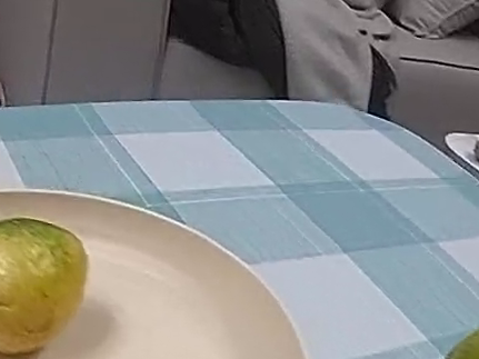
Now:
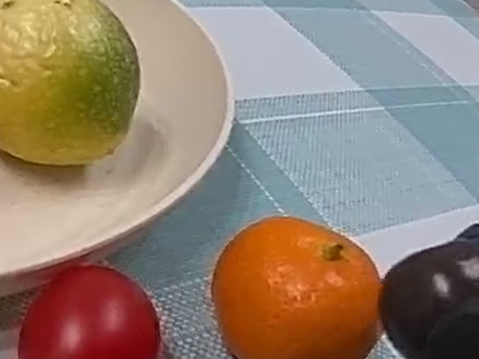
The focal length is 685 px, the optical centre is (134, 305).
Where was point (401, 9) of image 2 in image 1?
[465, 235]
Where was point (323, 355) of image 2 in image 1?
out of view
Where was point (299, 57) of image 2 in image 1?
[370, 311]
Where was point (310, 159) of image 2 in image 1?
out of view
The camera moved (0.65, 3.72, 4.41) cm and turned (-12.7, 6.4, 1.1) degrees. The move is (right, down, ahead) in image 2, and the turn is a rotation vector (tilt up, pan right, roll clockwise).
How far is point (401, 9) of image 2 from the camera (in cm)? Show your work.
Match in image 1: (465, 235)
Lens distortion: too large to triangulate
Depth ≈ 35.3 cm
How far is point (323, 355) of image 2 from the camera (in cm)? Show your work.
Match in image 1: out of view, so can't triangulate
Depth ≈ 14.3 cm
